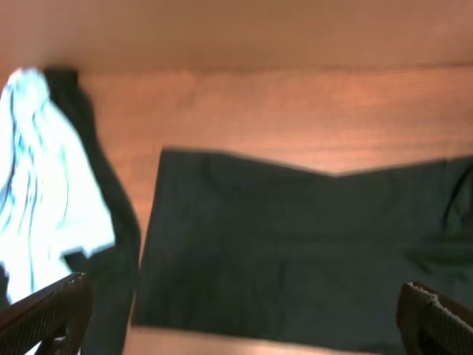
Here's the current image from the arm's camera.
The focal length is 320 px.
[request] does the black garment at column 287, row 249 fall within 10 inches of gripper tips
[reply] nope
